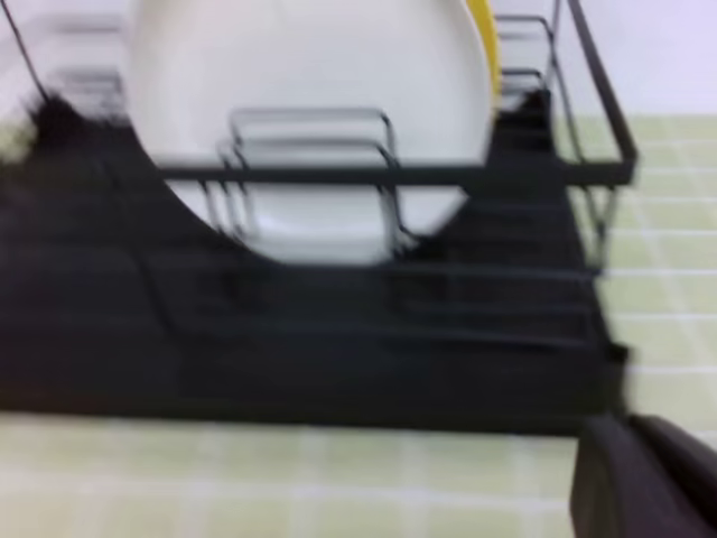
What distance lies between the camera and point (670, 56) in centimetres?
51.3

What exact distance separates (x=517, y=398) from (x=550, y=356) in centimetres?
3.3

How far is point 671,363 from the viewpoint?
1.152 feet

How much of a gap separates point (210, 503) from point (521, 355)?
0.179 m

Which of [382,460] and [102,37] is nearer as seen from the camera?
[382,460]

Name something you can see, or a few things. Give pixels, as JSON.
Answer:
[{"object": "shelf", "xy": [336, 336]}, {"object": "white plate", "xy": [304, 68]}]

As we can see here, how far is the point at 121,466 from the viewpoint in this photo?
14.73 inches

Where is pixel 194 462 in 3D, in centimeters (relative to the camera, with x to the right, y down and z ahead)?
(-8.1, 9.2, 36.5)

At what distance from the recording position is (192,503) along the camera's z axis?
1.127 ft

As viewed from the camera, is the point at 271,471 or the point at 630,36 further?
the point at 630,36

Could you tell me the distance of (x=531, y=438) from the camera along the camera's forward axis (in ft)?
1.077

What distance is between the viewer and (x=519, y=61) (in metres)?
0.516

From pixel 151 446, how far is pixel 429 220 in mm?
198

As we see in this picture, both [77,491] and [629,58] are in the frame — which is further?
[629,58]

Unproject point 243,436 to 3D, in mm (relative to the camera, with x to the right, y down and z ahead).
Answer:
(-56, 80, 372)

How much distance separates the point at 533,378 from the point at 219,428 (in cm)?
17.4

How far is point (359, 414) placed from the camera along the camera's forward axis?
36.0 cm

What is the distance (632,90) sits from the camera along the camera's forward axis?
21.35 inches
